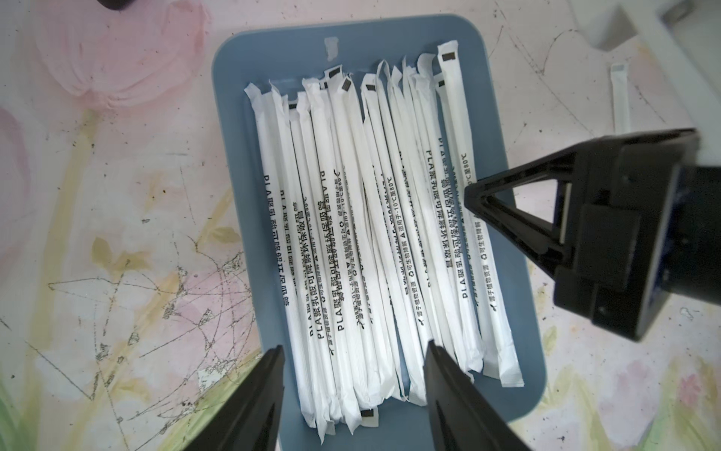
How much should the end effector move right or left, up or down, and forward or back to get to the shallow blue-grey plastic storage box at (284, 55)? Use cm. Roughly is fine. -> Left by 5 centimetres, then up by 10 centimetres, then forward by 14 centimetres
